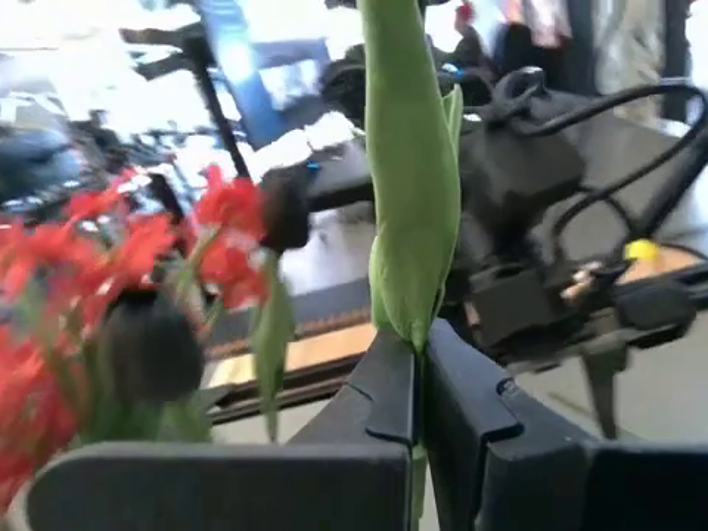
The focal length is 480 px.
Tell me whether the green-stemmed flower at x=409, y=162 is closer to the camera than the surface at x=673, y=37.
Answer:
yes
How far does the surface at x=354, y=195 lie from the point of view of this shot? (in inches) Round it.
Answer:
43 in
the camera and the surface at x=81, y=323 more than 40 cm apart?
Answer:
no
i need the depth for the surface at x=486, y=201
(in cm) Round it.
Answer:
30 cm
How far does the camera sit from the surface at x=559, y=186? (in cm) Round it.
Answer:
27 cm
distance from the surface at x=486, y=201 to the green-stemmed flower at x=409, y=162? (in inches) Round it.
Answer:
9 in
